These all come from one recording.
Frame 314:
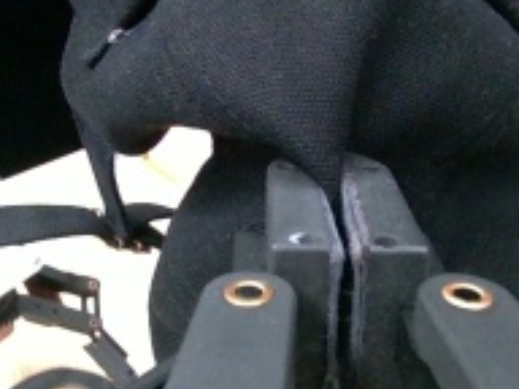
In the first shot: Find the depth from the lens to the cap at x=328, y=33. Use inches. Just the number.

3.7

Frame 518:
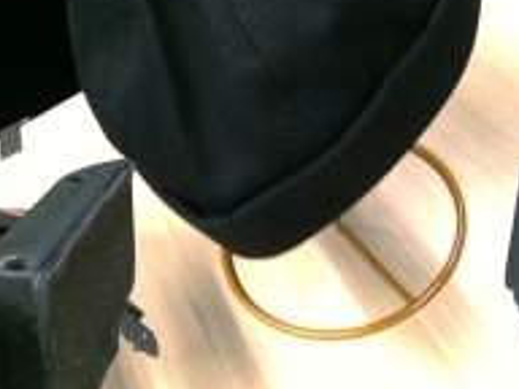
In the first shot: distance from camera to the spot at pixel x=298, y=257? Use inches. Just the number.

3.1

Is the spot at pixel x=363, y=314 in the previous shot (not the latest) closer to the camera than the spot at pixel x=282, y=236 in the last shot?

yes

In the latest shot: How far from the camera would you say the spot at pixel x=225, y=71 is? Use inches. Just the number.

7.4

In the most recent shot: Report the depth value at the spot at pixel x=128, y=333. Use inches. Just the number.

11.3

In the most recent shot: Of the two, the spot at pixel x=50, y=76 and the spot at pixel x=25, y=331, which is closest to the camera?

spot at pixel x=25, y=331

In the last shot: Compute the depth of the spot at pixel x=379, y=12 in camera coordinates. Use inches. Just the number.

7.3

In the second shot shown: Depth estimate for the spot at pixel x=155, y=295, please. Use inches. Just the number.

15.7

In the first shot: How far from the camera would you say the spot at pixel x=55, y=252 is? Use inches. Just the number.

21.6

